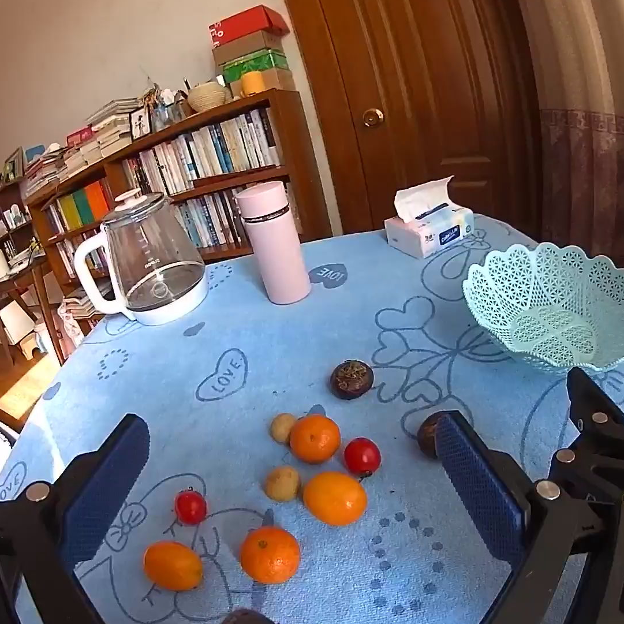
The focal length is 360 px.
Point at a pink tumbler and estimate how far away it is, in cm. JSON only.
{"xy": [264, 205], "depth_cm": 42.8}
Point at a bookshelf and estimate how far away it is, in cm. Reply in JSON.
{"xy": [283, 108], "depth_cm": 99.8}
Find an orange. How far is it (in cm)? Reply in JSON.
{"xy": [270, 552], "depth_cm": 17.9}
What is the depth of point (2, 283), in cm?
162.6
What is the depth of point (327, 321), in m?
0.433
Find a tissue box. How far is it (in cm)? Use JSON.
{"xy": [427, 223], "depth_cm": 50.3}
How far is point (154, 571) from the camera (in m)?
0.178
